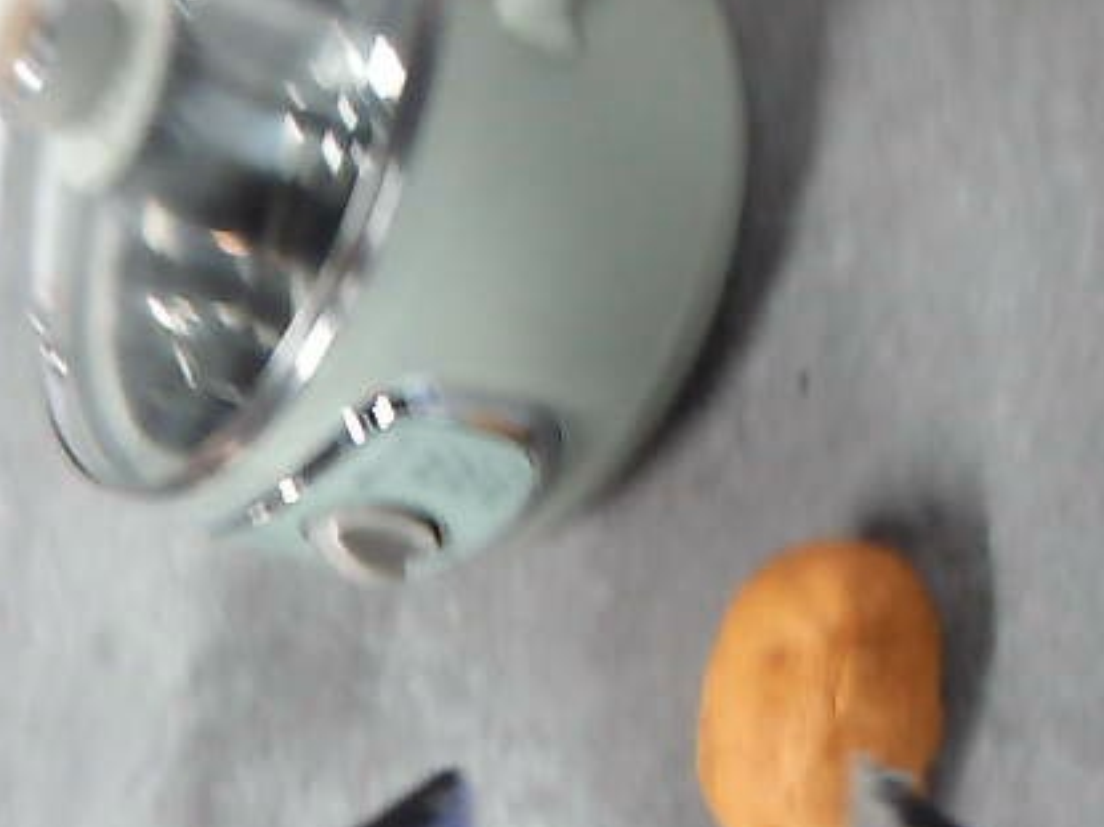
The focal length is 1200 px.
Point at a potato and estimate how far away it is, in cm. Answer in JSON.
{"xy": [818, 708], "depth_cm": 29.6}
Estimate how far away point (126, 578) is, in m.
0.704
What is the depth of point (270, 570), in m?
0.589
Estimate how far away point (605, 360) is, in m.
0.357
